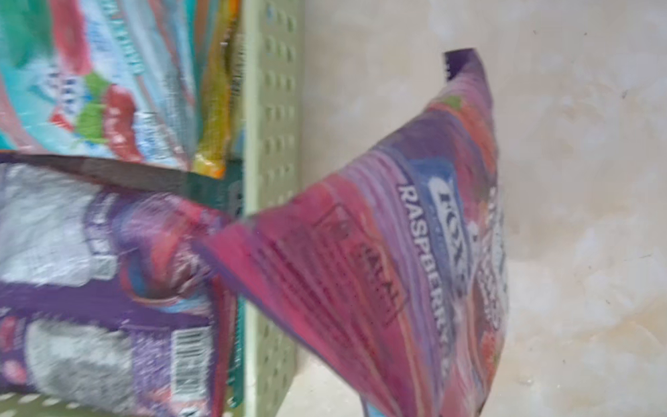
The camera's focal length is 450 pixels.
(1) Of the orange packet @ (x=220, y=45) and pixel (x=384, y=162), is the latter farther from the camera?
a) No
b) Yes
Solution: a
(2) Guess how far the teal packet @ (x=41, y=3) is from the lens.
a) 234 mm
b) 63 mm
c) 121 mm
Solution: a
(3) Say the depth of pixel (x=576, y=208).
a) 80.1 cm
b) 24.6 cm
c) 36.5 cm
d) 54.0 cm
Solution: b
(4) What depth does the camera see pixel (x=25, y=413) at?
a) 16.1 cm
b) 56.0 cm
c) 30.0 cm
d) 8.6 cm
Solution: c
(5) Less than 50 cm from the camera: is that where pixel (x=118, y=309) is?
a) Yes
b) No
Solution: a
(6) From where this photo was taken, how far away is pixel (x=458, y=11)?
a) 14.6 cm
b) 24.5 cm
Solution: b
